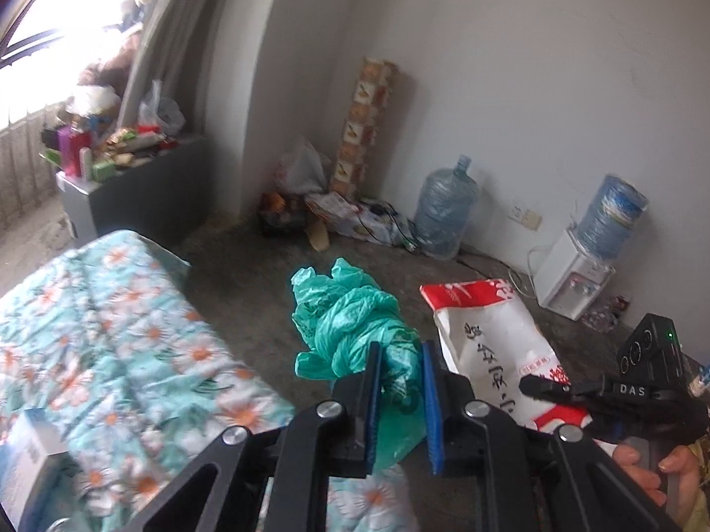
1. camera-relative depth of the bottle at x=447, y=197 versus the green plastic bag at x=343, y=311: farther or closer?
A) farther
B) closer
A
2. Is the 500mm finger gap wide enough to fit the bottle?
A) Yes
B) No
A
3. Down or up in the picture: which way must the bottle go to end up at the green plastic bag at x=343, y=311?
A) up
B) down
B
